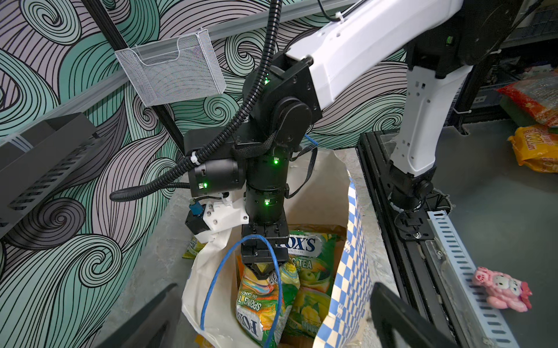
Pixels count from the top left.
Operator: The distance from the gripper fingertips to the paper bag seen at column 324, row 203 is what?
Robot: 33.3 centimetres.
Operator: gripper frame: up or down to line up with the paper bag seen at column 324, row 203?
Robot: Down.
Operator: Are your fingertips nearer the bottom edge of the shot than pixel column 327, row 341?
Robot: No.
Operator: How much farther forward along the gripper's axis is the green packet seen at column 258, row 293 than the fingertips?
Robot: 14.0 centimetres.
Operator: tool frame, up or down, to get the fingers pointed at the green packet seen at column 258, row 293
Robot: Down.
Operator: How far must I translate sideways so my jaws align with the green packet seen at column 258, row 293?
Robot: Left: 2.3 centimetres.
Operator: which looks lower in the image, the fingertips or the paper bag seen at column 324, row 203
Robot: The fingertips.
